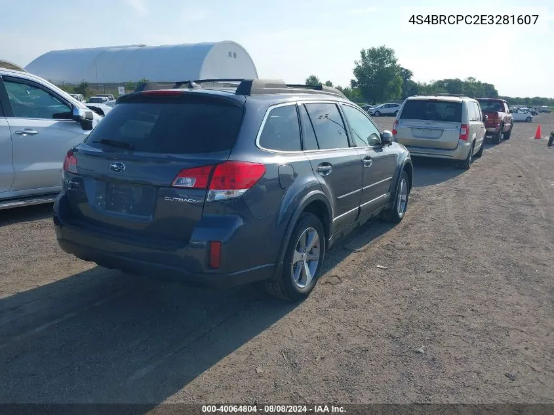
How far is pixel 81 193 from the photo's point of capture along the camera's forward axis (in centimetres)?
392

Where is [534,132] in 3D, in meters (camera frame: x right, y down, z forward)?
(16.54, -4.81, 31.75)

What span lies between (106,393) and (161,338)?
70 centimetres

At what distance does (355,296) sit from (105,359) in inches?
87.8

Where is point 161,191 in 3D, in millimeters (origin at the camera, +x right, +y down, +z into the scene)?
(-818, -111, 3496)

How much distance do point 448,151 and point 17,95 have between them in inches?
364

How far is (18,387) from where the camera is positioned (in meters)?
2.99

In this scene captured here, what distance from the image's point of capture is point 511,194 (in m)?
9.49

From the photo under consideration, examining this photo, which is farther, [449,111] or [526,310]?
[449,111]

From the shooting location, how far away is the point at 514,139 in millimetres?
24719

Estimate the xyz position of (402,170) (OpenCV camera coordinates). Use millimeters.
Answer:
(1690, -504, 6660)

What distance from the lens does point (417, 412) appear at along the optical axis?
2.91 metres

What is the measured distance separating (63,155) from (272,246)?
4.42m

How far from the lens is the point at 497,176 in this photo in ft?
38.3

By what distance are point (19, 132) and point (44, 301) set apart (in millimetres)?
3132

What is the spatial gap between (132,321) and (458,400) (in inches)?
95.2

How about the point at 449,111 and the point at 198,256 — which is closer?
the point at 198,256

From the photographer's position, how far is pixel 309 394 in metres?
3.04

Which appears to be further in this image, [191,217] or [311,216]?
[311,216]

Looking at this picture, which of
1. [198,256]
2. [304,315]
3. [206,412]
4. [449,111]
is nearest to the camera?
[206,412]

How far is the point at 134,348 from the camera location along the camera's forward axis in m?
3.47

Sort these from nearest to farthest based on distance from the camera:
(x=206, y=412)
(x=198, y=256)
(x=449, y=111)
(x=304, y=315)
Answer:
1. (x=206, y=412)
2. (x=198, y=256)
3. (x=304, y=315)
4. (x=449, y=111)

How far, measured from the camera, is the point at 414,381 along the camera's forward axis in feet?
10.5
